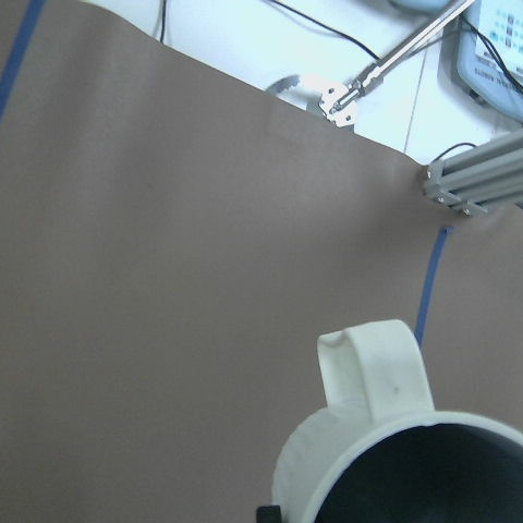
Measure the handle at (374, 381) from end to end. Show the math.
Real span ≈ 2.9 cm
Opposite edges: (363, 325), (383, 420)
Apparent span = √((383 - 363)² + (420 - 325)²) = 97 px
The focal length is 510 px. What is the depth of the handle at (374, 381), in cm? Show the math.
Depth = focal length · real span / apparent span = 510 · 2.9 / 97 = 15.2 cm
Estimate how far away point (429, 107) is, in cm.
63.8
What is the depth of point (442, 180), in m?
0.465
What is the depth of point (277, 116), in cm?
44.7
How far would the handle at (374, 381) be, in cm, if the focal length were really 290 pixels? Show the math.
Depth = focal length · real span / apparent span = 290 · 2.9 / 97 = 8.7 cm
